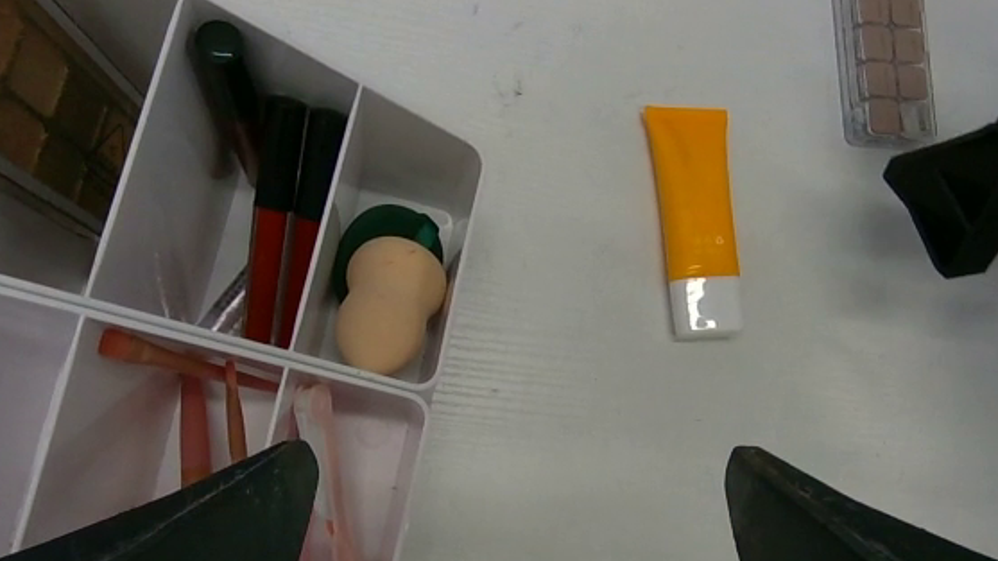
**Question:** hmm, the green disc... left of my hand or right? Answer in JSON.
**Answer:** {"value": "left"}

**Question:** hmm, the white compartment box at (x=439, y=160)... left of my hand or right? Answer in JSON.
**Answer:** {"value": "left"}

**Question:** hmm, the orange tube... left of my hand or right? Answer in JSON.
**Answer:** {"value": "right"}

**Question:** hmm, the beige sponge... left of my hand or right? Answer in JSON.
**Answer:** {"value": "left"}

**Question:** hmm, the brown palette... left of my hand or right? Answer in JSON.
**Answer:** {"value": "left"}

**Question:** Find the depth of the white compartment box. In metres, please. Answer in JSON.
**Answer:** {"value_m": 0.27}

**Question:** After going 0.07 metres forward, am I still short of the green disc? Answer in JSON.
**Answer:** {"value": true}

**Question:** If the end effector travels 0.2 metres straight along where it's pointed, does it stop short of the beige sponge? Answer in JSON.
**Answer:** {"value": false}

